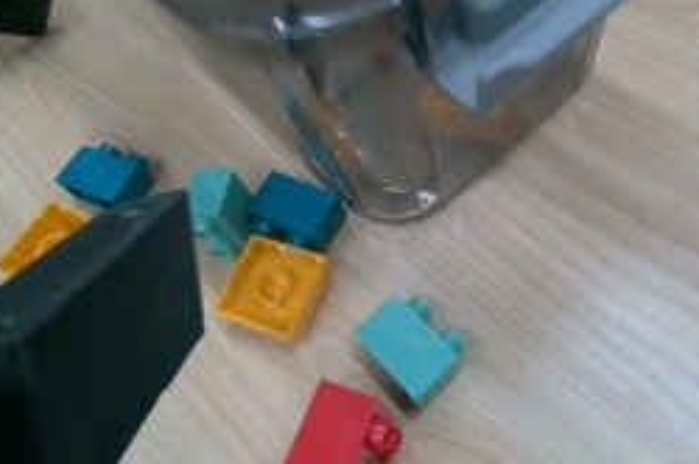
Prompt: From the camera, how far is the dark blue brick at 297,208?
A) 0.228 metres B) 0.028 metres C) 0.056 metres D) 0.113 metres
Response: A) 0.228 metres

Prompt: will need to grip the light teal brick at 409,345, how wide is it
Response: 0.020 metres

Prompt: What is the Euclidean distance between the yellow brick at 275,289 and the red brick at 336,451?
A) 0.071 metres B) 0.011 metres C) 0.020 metres D) 0.038 metres
Response: A) 0.071 metres

Prompt: Given the yellow brick at 275,289 and the red brick at 336,451, return the one closer to the camera.
A) the red brick B) the yellow brick
Response: A) the red brick

